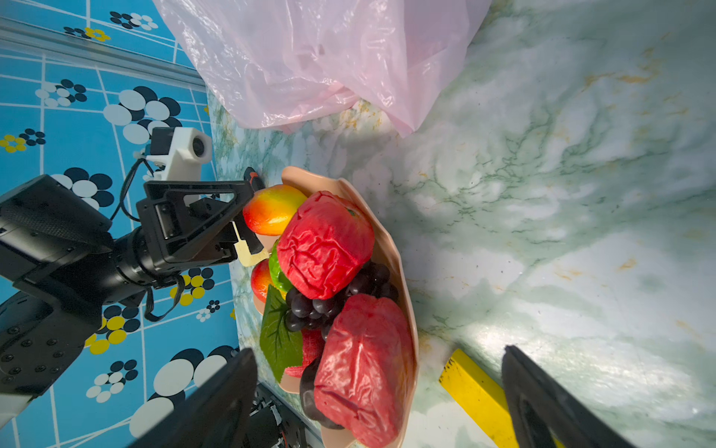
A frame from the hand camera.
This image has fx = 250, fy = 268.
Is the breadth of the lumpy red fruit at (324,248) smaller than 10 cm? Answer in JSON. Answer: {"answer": true}
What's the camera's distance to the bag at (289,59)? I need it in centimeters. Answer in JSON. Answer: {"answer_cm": 18.2}
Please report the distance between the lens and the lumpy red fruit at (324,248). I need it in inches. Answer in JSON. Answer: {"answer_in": 6.6}
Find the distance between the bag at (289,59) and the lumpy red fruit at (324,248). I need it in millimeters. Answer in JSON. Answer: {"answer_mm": 131}
